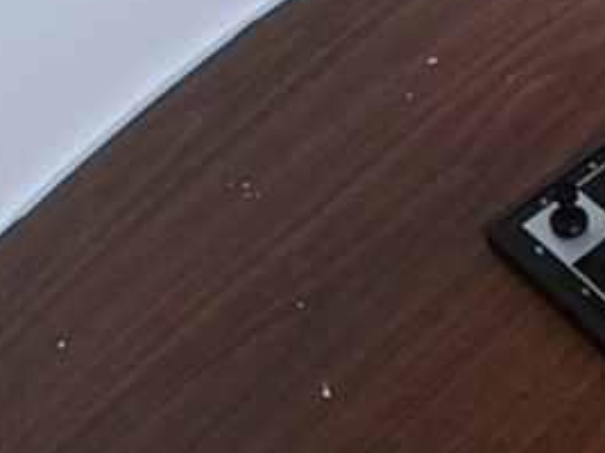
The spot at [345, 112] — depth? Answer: 464 mm.
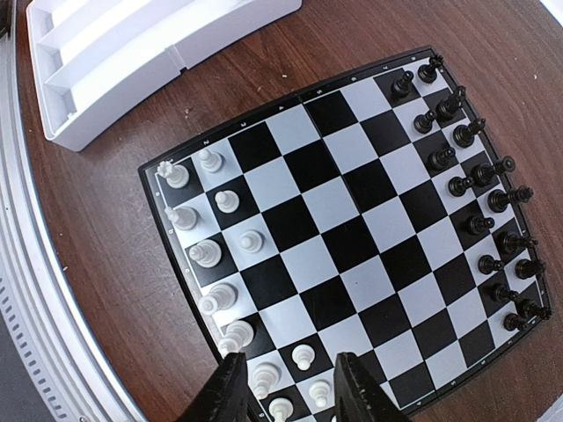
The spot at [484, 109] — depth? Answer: 233 mm.
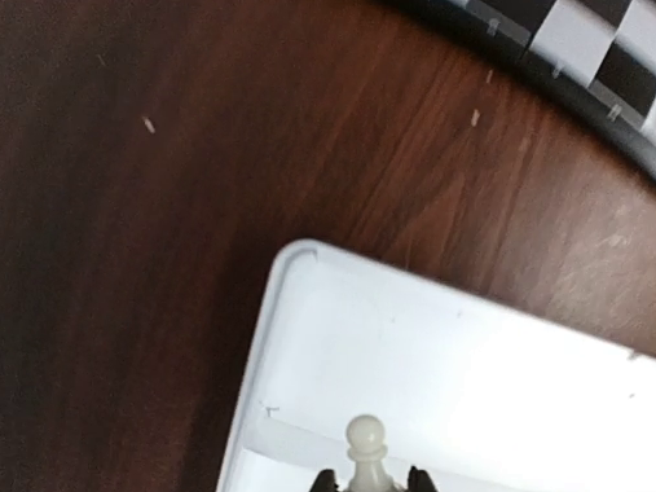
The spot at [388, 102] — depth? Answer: 183 mm.
